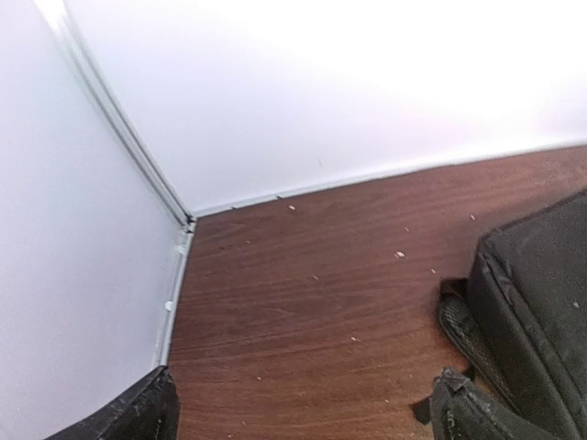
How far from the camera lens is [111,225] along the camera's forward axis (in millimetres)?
426

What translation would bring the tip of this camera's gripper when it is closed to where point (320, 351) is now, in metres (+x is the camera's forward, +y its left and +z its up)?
(0.276, -0.023, -0.101)

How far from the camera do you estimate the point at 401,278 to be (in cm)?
41.0

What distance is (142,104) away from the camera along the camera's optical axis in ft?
1.48

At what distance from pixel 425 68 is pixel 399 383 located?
0.46m

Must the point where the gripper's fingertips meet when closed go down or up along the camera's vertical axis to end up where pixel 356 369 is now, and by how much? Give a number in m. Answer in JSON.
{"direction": "down", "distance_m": 0.116}

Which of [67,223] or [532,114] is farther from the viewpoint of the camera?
[532,114]

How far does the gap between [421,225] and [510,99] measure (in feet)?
1.01

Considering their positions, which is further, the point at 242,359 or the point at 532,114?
the point at 532,114

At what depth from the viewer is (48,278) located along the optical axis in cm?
28.6

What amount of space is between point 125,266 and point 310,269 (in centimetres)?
29.7

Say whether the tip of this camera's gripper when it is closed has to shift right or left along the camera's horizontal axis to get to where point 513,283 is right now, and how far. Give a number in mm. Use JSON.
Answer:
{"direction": "right", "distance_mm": 211}

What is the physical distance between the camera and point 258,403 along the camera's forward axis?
1.115 ft

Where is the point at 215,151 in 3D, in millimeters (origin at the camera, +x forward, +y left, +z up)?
(528, 153, 140)

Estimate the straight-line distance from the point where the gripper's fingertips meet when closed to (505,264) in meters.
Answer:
0.27

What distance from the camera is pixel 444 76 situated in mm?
430

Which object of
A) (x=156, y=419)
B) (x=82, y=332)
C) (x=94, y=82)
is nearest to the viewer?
(x=156, y=419)

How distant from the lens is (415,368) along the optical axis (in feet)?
1.06

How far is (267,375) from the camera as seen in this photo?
0.36m

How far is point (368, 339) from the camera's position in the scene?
36.3cm

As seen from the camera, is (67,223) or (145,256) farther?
(145,256)

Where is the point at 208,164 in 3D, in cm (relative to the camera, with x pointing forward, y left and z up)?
(54.8, 17.2, 12.1)

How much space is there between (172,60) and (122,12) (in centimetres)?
11.9

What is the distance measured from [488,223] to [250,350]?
0.40 metres

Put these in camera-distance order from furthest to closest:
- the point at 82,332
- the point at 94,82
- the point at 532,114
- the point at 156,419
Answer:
the point at 532,114 > the point at 94,82 > the point at 82,332 > the point at 156,419

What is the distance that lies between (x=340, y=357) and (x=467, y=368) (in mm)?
156

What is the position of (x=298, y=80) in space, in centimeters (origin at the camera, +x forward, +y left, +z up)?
(44.1, 0.4, 23.1)
